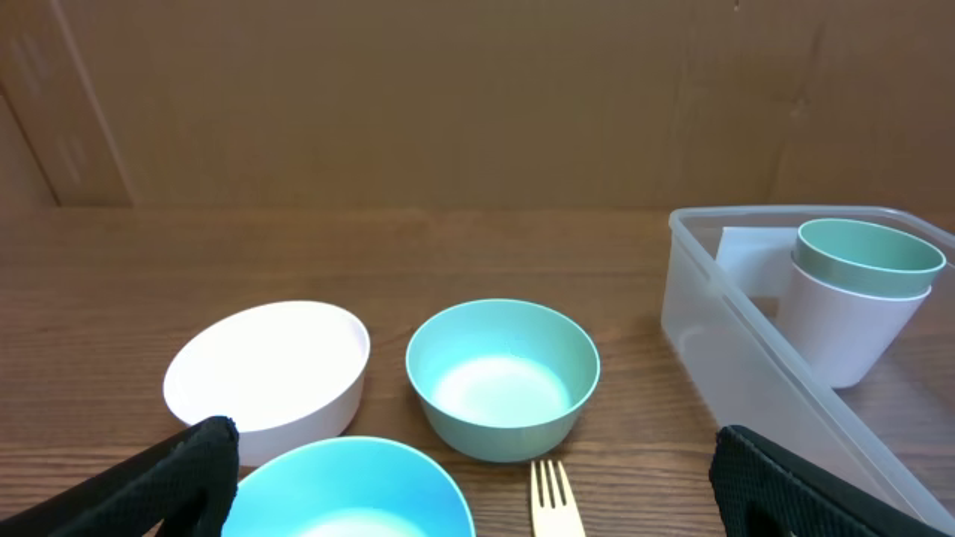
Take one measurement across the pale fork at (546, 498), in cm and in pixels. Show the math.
Physical span: about 2.3 cm
Edge pixels: (532, 500), (573, 497)
Span in pixels = sqrt((573 - 532)^2 + (500 - 497)^2) = 41 px
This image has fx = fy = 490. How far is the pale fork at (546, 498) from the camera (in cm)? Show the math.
Distance from the camera = focal length * physical span / span in pixels = 490 * 2.3 / 41 = 27.5 cm
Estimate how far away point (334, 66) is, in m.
0.525
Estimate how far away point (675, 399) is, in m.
0.334
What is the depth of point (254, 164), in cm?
58.1
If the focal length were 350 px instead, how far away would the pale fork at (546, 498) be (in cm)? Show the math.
Distance from the camera = focal length * physical span / span in pixels = 350 * 2.3 / 41 = 19.6 cm
